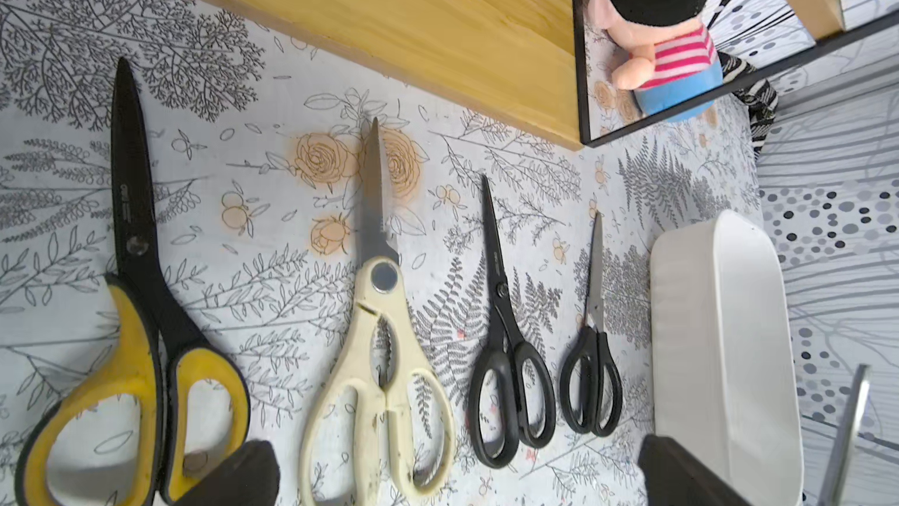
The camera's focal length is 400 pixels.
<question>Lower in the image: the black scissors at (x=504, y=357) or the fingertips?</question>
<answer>the fingertips</answer>
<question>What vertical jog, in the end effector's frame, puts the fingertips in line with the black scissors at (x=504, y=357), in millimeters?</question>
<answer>92 down</answer>
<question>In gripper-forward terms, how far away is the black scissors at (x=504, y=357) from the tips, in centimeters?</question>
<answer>12.8</answer>
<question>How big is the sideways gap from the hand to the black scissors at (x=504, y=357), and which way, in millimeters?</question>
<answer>35 right</answer>
